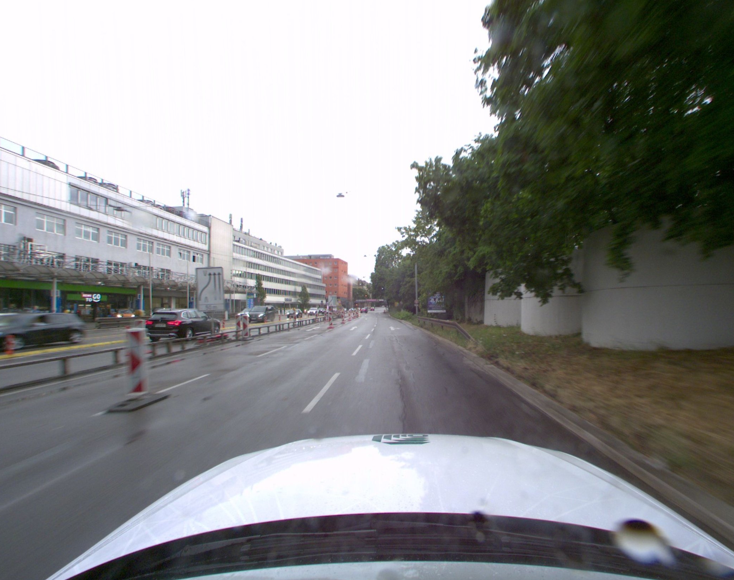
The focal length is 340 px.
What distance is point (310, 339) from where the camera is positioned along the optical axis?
1730 cm

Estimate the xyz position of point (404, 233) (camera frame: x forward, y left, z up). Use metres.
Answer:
(22.45, -2.56, 3.64)

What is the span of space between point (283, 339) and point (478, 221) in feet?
37.4

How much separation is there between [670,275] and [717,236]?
1.79 m

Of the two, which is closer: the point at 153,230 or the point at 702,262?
the point at 702,262

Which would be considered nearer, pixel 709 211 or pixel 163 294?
pixel 709 211

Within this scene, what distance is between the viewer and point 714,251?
602cm

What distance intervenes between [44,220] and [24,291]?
7938 mm

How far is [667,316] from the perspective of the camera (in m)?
6.55

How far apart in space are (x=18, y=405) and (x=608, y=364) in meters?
10.7

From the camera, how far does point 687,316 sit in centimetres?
628

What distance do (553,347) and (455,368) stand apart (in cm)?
340

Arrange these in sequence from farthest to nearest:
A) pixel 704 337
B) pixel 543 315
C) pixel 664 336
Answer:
1. pixel 543 315
2. pixel 664 336
3. pixel 704 337

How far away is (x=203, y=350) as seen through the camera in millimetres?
13215

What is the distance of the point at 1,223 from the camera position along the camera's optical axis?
36.6 m

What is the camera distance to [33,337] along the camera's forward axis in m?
13.2

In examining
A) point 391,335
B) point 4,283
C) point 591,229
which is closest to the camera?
point 591,229

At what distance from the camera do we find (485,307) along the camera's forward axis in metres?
17.9

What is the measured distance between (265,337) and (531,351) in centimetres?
1363

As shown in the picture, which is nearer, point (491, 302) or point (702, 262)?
point (702, 262)

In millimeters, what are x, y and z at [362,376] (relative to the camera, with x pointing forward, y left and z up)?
(7454, 57, -1870)

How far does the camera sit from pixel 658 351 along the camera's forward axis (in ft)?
21.2

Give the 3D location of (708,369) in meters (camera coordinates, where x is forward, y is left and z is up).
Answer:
(4.72, -5.18, -1.18)
